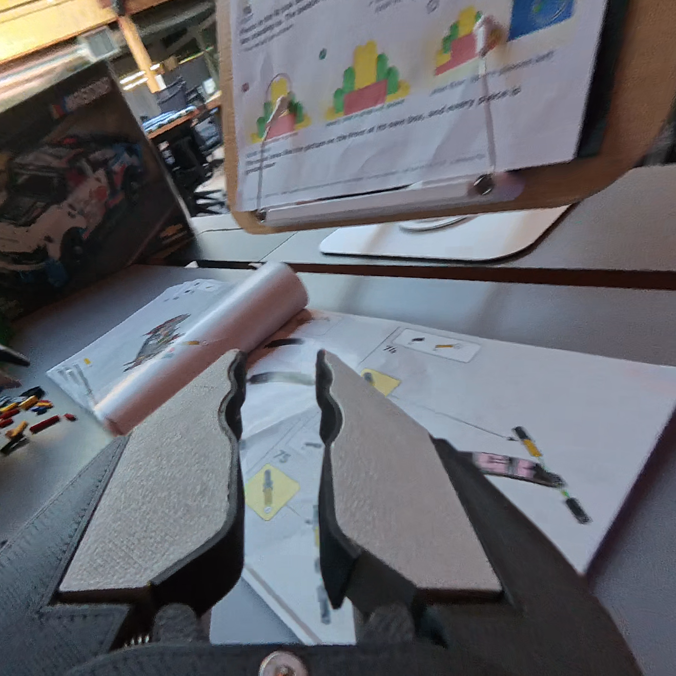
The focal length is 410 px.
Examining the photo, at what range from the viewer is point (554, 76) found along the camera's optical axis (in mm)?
265

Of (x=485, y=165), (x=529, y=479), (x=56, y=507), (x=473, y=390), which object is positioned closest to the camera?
(x=56, y=507)

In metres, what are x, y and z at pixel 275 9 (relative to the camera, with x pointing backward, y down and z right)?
(-0.371, -0.261, -0.055)

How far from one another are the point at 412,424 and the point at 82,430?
337 millimetres

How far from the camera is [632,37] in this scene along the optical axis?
248 mm

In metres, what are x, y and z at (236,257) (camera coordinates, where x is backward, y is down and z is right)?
(-0.565, -0.105, -0.142)

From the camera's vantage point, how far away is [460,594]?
0.202 feet

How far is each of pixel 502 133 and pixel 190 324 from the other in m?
0.246

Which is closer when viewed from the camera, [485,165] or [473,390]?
[473,390]

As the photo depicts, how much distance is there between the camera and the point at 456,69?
294 millimetres

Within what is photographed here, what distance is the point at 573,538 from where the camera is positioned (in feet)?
0.525

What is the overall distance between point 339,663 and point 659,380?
0.712ft

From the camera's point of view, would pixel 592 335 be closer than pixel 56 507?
No

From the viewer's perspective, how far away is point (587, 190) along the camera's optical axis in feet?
0.869

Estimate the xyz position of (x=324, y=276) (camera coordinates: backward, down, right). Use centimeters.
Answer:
(-42.4, -5.7, -1.7)

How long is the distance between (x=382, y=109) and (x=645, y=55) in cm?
14.4

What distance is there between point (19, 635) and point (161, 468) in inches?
1.39

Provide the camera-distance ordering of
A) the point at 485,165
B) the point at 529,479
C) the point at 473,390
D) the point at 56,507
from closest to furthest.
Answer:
the point at 56,507 → the point at 529,479 → the point at 473,390 → the point at 485,165

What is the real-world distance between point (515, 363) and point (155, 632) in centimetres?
23.1

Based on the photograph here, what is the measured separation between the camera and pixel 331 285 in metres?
0.403

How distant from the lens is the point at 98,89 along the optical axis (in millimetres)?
607

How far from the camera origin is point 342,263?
437 millimetres

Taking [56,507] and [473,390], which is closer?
[56,507]
